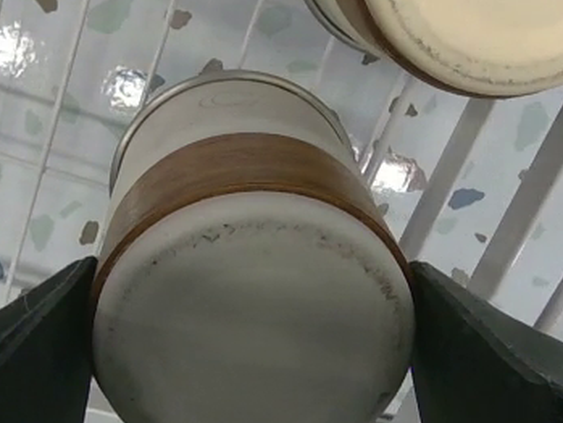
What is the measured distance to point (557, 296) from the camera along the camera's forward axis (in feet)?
0.46

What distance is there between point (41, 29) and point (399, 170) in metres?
0.16

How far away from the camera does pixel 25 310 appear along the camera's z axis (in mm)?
110

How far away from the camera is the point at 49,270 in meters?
0.28

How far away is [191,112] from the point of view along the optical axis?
159 mm

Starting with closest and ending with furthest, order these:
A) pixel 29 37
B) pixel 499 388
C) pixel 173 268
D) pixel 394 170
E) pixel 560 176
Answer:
pixel 499 388 → pixel 173 268 → pixel 560 176 → pixel 29 37 → pixel 394 170

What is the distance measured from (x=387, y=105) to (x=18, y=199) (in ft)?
0.53

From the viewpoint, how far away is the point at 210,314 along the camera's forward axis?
11.9 cm

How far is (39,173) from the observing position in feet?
0.85

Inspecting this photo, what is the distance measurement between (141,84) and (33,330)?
0.17 m

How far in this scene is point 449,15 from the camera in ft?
0.40

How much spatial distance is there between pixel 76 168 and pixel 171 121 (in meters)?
0.12

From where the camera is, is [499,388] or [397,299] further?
[397,299]

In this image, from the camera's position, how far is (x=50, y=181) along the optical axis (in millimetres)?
264

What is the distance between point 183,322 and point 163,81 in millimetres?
155

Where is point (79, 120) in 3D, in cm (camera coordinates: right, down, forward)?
(-8.2, -3.7, 25.5)

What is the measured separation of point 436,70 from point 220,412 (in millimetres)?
82

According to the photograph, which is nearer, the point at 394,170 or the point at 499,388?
the point at 499,388

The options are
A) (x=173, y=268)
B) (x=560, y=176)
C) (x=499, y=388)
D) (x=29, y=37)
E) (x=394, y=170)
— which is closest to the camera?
(x=499, y=388)

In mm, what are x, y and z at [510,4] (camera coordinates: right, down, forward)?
(44, -40, 123)

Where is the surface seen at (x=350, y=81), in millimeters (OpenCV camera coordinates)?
(28, -53, 259)

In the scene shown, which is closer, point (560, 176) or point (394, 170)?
point (560, 176)

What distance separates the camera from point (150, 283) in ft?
0.38
